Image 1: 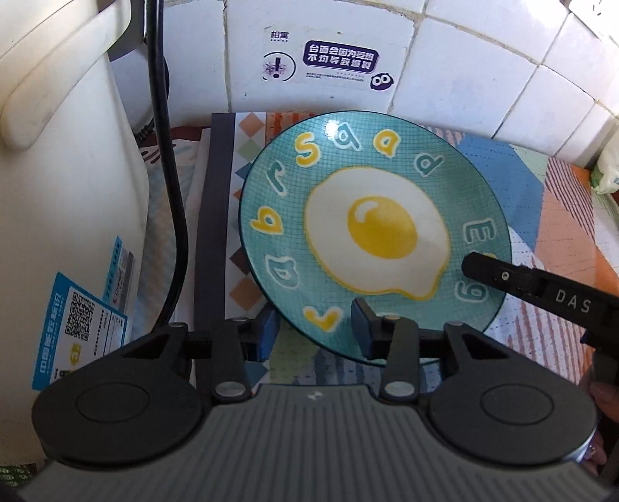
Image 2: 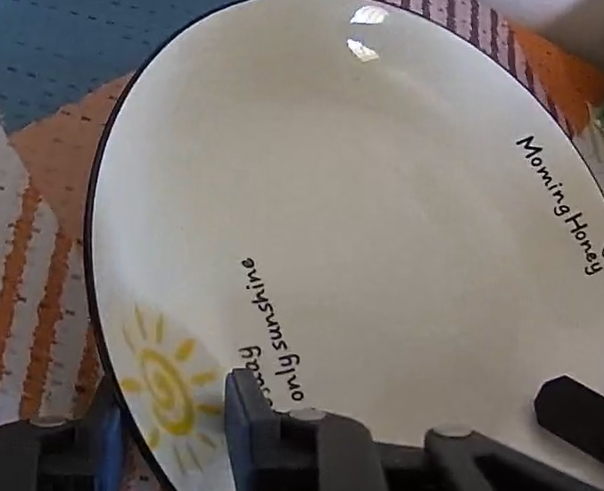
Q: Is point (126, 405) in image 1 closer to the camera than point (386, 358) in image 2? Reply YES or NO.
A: YES
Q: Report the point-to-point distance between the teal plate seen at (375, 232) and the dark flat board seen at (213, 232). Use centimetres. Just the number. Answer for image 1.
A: 11.5
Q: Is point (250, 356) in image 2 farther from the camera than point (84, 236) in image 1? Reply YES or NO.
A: YES
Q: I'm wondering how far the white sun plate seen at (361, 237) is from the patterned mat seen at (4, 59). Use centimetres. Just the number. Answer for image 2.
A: 12.6
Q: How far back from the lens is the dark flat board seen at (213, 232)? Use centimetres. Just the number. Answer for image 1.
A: 19.2
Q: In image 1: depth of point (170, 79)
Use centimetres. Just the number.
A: 20.0
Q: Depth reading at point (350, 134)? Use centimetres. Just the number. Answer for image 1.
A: 22.9
